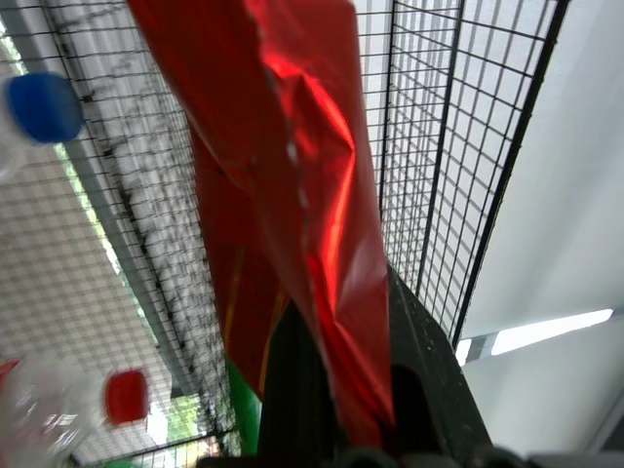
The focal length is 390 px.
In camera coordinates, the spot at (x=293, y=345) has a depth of 70 millimeters.
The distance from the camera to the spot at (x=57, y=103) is 181 millimeters.
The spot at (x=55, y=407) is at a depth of 207 millimeters.
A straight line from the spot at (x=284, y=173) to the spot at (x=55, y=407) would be 222 millimeters long.
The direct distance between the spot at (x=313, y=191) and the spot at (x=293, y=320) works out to 25 millimeters.
